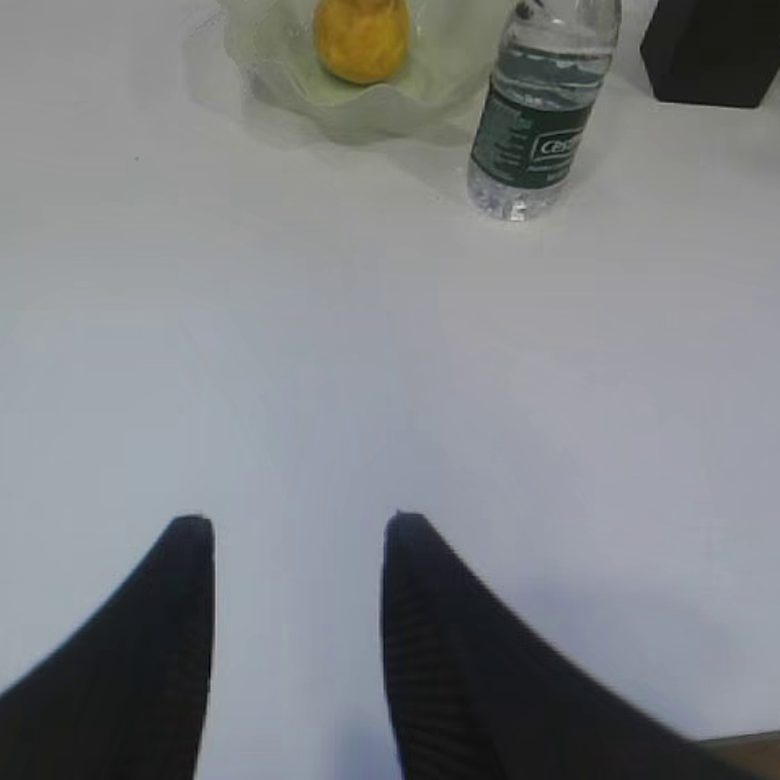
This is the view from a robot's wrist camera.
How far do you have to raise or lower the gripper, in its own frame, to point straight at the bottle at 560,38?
Move the gripper 3.1 inches up.
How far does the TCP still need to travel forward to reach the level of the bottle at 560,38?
Looks like 13.5 inches.
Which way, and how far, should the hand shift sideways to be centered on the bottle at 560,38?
5.4 inches right.
